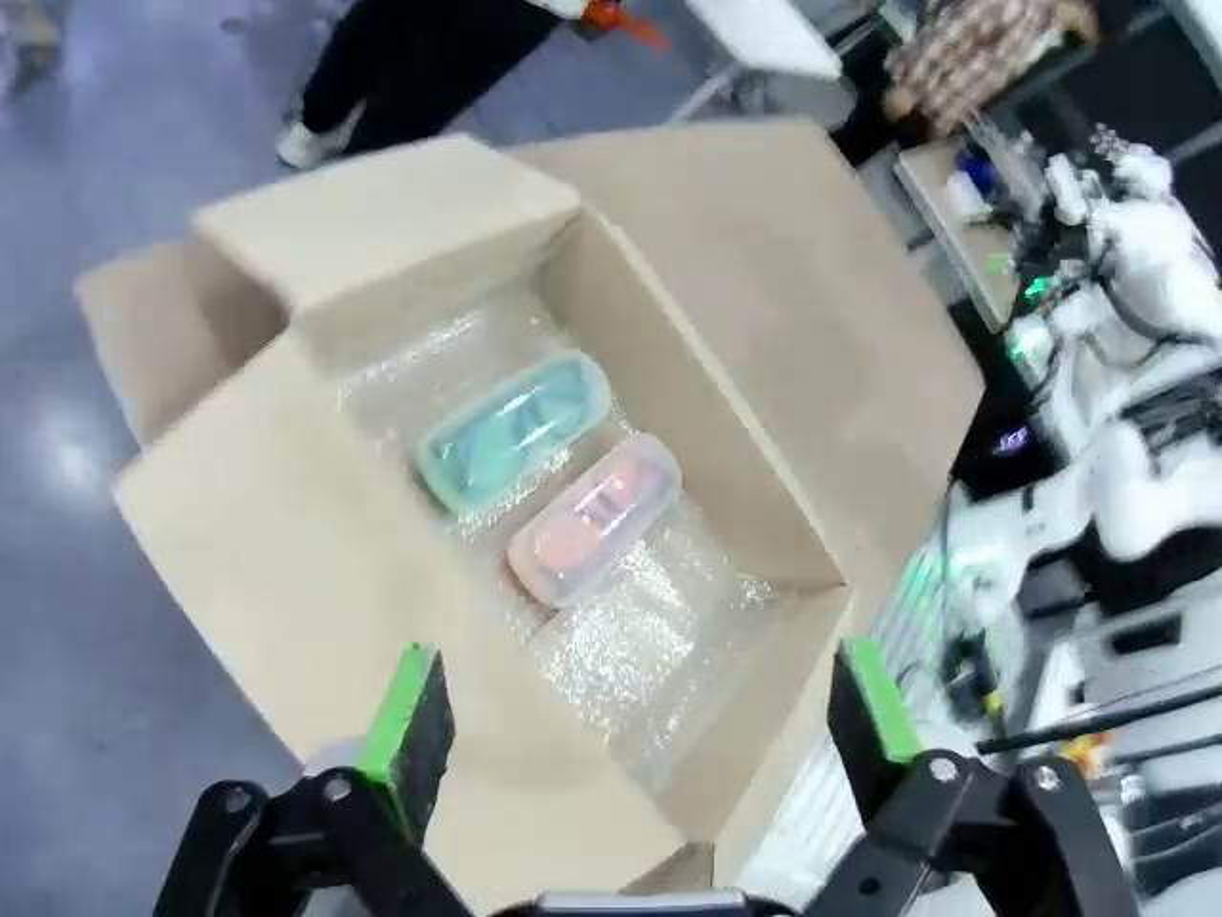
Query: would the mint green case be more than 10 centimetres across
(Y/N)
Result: N
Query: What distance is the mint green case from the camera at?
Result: ~45.8 centimetres
